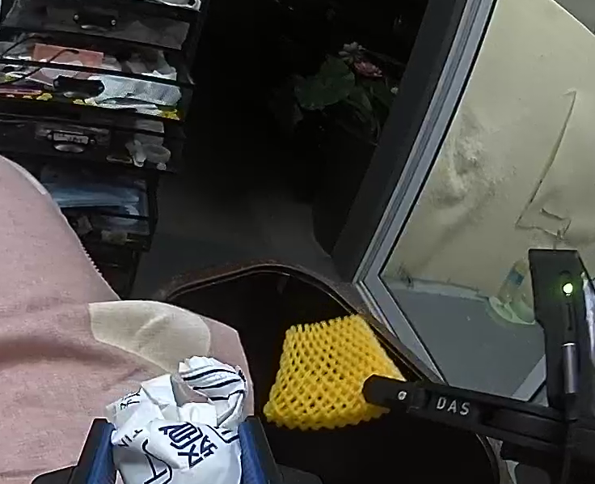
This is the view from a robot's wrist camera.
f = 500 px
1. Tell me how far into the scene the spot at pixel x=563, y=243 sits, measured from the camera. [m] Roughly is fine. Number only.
2.2
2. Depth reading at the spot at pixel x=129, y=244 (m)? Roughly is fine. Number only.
0.8
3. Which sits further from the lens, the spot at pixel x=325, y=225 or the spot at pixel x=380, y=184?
spot at pixel x=325, y=225
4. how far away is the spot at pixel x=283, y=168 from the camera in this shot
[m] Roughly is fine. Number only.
2.8
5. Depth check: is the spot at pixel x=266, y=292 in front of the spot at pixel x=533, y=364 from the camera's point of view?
yes
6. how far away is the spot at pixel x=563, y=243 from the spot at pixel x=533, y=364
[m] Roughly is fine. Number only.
0.7
